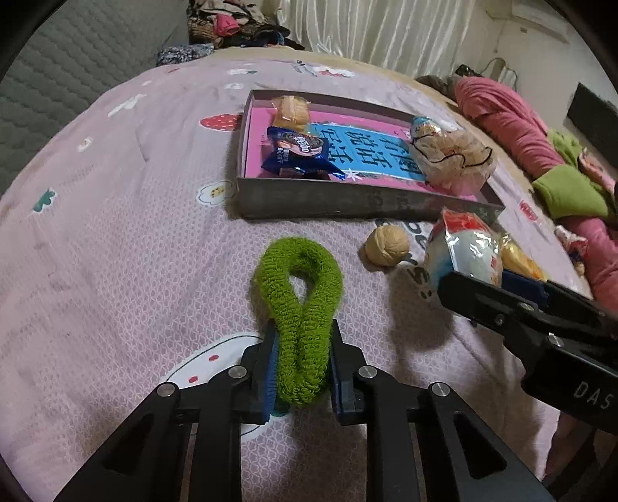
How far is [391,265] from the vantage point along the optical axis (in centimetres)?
15.6

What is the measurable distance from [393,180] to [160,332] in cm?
24.5

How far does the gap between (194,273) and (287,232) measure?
72mm

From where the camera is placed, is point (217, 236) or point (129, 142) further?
point (129, 142)

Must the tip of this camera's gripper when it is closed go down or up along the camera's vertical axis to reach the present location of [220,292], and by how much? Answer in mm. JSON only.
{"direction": "up", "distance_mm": 19}

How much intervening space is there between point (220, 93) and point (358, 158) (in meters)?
0.271

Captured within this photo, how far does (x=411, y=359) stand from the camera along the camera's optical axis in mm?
121

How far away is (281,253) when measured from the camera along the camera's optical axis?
131 mm

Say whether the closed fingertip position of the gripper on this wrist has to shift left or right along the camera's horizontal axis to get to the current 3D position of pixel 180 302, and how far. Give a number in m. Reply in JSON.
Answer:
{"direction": "left", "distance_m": 0.069}

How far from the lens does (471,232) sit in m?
0.110

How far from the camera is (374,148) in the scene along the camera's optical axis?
0.264 meters

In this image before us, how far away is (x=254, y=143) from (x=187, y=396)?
238mm

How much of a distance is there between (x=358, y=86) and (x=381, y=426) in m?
0.621

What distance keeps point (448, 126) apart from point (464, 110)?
1.514ft

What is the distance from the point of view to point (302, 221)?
17.9 cm

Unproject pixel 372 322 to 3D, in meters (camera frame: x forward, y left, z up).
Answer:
(0.134, -0.040, -0.034)

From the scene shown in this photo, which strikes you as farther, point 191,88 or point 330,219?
point 191,88

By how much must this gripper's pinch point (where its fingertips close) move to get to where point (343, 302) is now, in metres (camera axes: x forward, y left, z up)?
(0.010, -0.023, 0.012)

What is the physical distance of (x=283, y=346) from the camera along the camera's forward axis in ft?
0.332

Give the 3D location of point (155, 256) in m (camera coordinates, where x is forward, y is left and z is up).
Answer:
(0.132, 0.097, 0.005)

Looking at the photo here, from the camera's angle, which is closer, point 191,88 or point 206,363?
point 206,363

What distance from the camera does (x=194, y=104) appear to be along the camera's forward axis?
0.276 meters

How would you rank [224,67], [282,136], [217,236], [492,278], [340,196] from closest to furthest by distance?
1. [492,278]
2. [217,236]
3. [340,196]
4. [282,136]
5. [224,67]

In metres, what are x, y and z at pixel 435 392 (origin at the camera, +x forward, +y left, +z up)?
(0.064, -0.044, -0.043)

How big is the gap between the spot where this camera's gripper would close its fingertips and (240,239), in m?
0.073

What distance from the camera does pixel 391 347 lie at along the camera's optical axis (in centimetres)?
12.5

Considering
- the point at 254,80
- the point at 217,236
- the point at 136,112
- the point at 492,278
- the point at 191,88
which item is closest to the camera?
the point at 492,278
